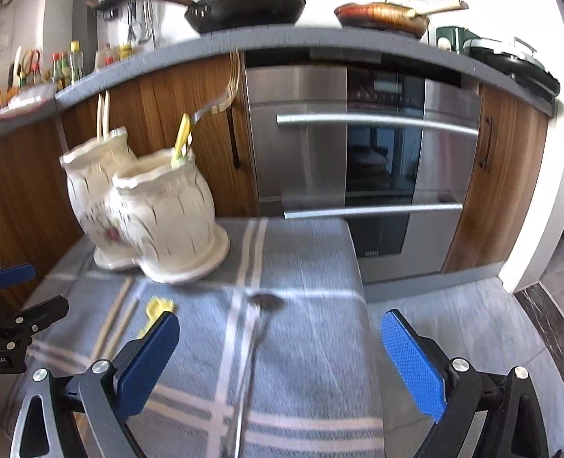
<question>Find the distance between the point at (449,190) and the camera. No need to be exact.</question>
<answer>22 inches</answer>
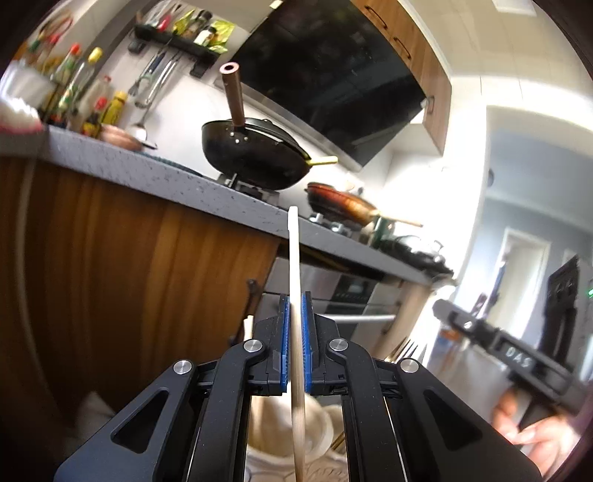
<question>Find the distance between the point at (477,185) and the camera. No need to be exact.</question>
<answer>37 inches</answer>
